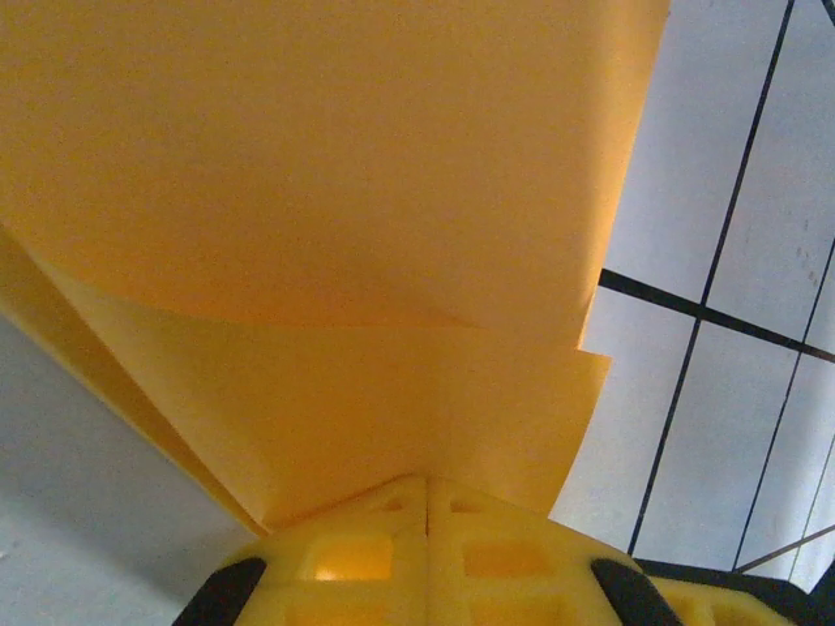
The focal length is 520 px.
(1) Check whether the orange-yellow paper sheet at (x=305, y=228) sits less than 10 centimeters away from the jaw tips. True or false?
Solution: True
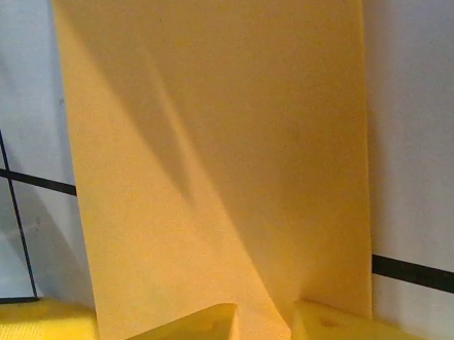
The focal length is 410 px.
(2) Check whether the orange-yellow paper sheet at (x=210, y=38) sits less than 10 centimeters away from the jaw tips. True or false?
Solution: True
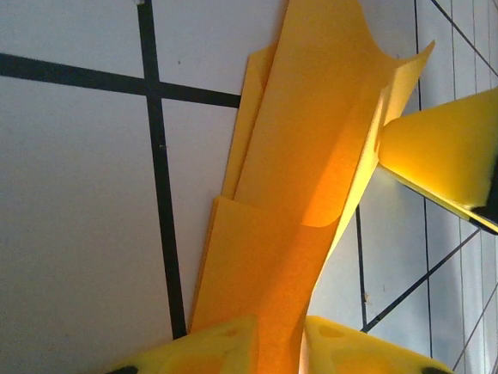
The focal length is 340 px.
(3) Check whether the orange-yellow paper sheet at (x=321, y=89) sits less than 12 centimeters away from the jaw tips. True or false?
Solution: True
